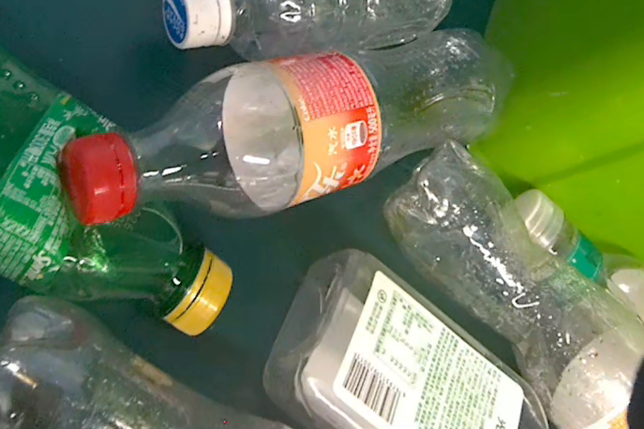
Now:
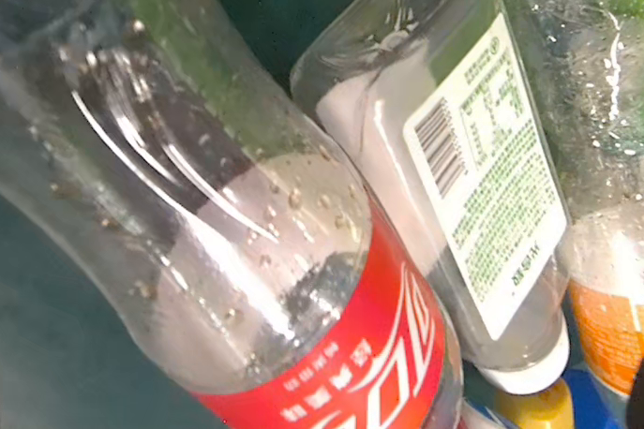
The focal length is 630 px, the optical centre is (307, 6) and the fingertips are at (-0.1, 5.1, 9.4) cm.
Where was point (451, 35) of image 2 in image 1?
[344, 306]
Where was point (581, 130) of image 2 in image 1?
[503, 312]
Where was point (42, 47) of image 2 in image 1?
out of view
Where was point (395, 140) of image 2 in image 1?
[334, 401]
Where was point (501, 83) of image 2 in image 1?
[403, 317]
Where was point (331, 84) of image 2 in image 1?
[286, 378]
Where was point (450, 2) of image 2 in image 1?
[337, 283]
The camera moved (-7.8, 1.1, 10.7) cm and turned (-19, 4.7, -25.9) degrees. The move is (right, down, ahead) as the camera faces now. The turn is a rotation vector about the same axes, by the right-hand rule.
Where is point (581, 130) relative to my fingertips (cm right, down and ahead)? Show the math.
Match in image 1: (503, 312)
Lens distortion: small
Without the rotation = (503, 312) rotated by (19, -4.7, 25.9) degrees = (340, 122)
Shift in x = 340 - 581 = -241 px
Pixels from centre = 340 - 307 = 33 px
Depth = (focal length * move right - pixels from centre * move ahead) / shift = (630 * (-7.8) - 33 * 10.7) / (-241) = (-4914 - 353.1) / (-241) = -5267.1 / (-241) = 21.9 cm
Right of the camera ≈ 9.5 cm
Down from the camera ≈ 4.0 cm
Offset = (right, down, depth) - fingertips = (9.5, 4.0, 21.9) - (-0.1, 5.1, 9.4) = (9.6, -1.1, 12.5) cm
Would the fingertips close on that exact spot? no
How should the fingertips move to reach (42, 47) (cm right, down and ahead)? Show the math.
Match in image 1: out of view, so can't triangulate
Depth ≈ 9.7 cm
Right of the camera = (x - centre x) * depth / focal length = (42 - 307) * 9.7 / 630 = -4.1 cm
Down from the camera = (y - centre y) * depth / focal length = (47 - 6) * 9.7 / 630 = 0.6 cm
Offset = (right, down, depth) - fingertips = (-4.1, 0.6, 9.7) - (-0.1, 5.1, 9.4) = (-4.0, -4.5, 0.3) cm
Would the fingertips close on that exact spot? no
